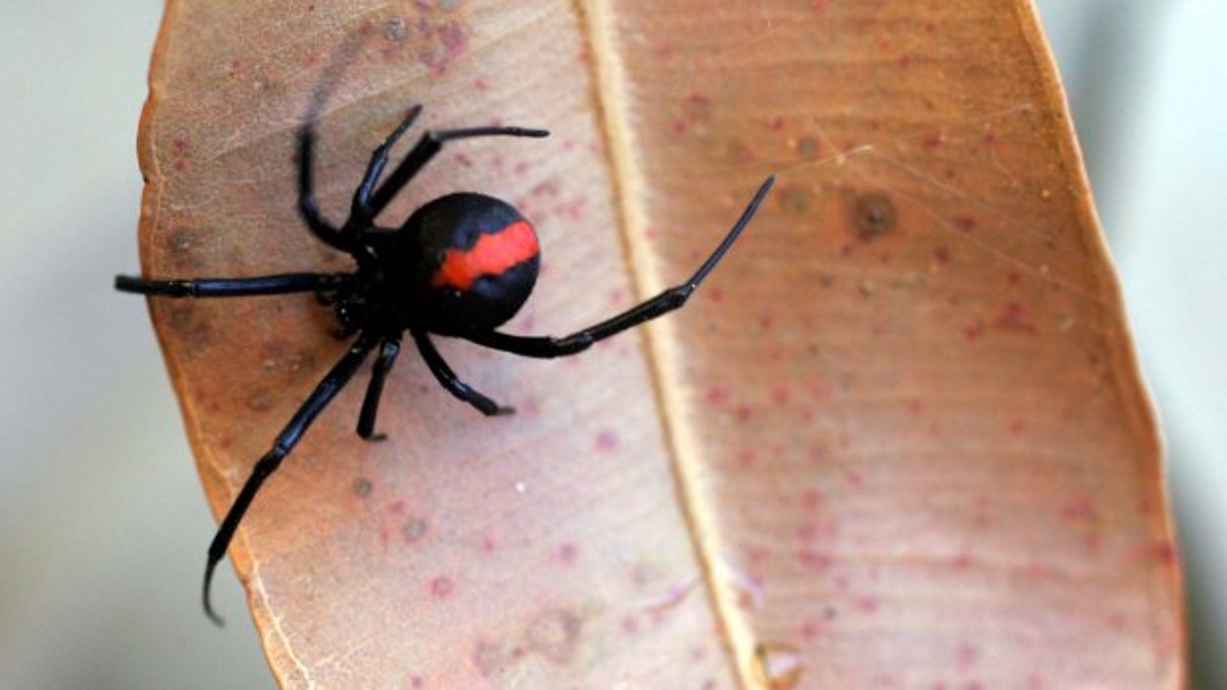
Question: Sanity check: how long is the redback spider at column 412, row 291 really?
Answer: Approx. 4.2 cm

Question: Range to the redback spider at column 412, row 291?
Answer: Approx. 13.5 cm

